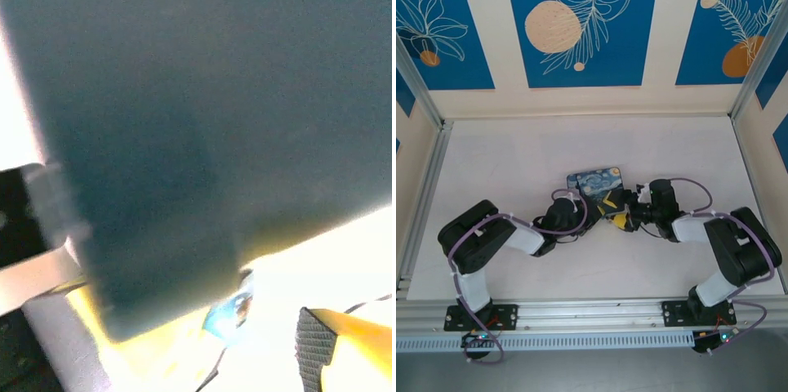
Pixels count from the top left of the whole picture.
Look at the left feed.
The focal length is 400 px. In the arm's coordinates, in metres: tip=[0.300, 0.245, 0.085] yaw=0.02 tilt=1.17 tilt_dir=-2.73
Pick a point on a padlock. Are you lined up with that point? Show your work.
Padlock: pixel (233, 313)
Spot straight below the gripper: (373, 223)
Error right in the image ≈ 0.001 m
Error up in the image ≈ -0.016 m
Image right, in the arm's axes = (cos(yaw), sin(yaw)) = (cos(0.02), sin(0.02)) = (1.000, 0.020)
Image up, in the arm's axes = (-sin(yaw), cos(yaw)) = (-0.020, 1.000)
Move = error right × image right + error up × image up = 0.001 × (1.000, 0.020) + (-0.016) × (-0.020, 1.000) = (0.001, -0.016) m
New position = tip + move = (0.300, 0.245) + (0.001, -0.016) = (0.301, 0.229) m
Length of the move = √(0.001² + (-0.016)²) = 0.016 m
Lined up (within 0.02 m)? 0.016 < 0.02, so yes
